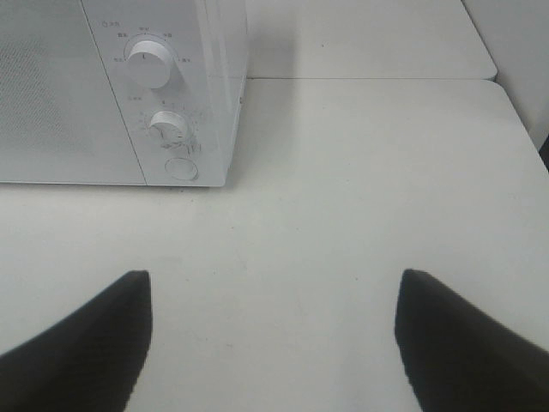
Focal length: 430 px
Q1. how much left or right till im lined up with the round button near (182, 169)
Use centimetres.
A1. 9.6 cm left

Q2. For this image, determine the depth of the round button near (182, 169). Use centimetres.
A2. approx. 47.9 cm

